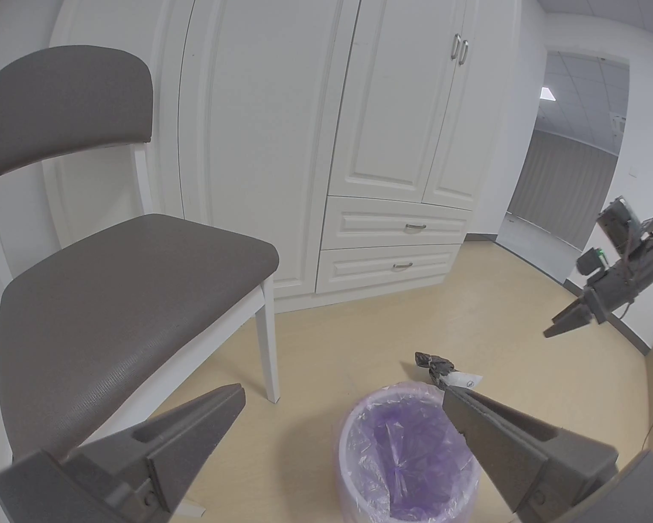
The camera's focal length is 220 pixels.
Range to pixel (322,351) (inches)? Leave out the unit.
27
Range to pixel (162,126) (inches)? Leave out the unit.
16
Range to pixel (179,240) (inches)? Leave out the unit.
12
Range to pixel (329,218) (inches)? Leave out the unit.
27
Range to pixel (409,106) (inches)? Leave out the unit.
24
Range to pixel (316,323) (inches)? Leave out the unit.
32
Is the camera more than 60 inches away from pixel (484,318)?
no
